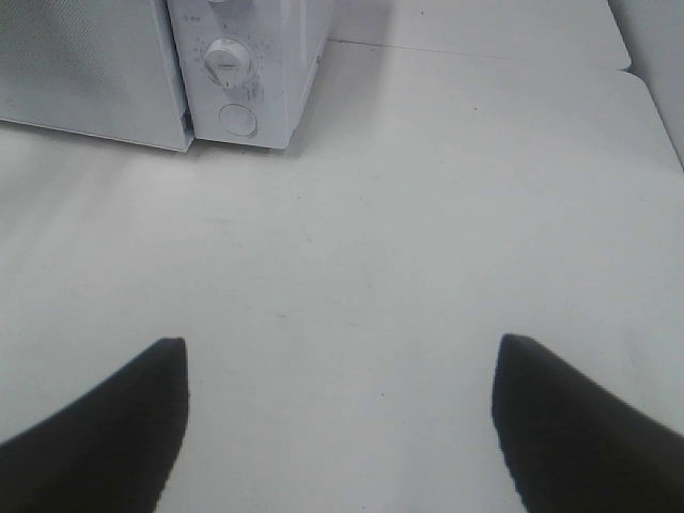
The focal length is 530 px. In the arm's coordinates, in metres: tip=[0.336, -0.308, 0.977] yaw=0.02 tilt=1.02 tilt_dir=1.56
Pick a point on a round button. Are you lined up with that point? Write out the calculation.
Round button: pixel (238, 120)
Where the gripper would land if lowered vertically: below the image
Offset right in the image ≈ -0.078 m
Offset up in the image ≈ 0.344 m
Image right, in the arm's axes = (cos(yaw), sin(yaw)) = (cos(0.02), sin(0.02)) = (1.000, 0.020)
Image up, in the arm's axes = (-sin(yaw), cos(yaw)) = (-0.020, 1.000)
Move = offset right × image right + offset up × image up = -0.078 × (1.000, 0.020) + 0.344 × (-0.020, 1.000) = (-0.085, 0.342) m
New position = tip + move = (0.336, -0.308) + (-0.085, 0.342) = (0.251, 0.034) m
Distance to move = √((-0.085)² + 0.342²) = 0.352 m
Lined up (within 0.02 m)? 0.352 ≥ 0.02, so no
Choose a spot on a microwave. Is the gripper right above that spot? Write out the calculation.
Microwave: pixel (165, 74)
Where the gripper would land if lowered vertically: below the image
Offset right in the image ≈ -0.140 m
Offset up in the image ≈ 0.356 m
Image right, in the arm's axes = (cos(yaw), sin(yaw)) = (cos(0.02), sin(0.02)) = (1.000, 0.020)
Image up, in the arm's axes = (-sin(yaw), cos(yaw)) = (-0.020, 1.000)
Move = offset right × image right + offset up × image up = -0.140 × (1.000, 0.020) + 0.356 × (-0.020, 1.000) = (-0.147, 0.353) m
New position = tip + move = (0.336, -0.308) + (-0.147, 0.353) = (0.189, 0.045) m
Distance to move = √((-0.147)² + 0.353²) = 0.382 m
Lined up (within 0.02 m)? 0.382 ≥ 0.02, so no
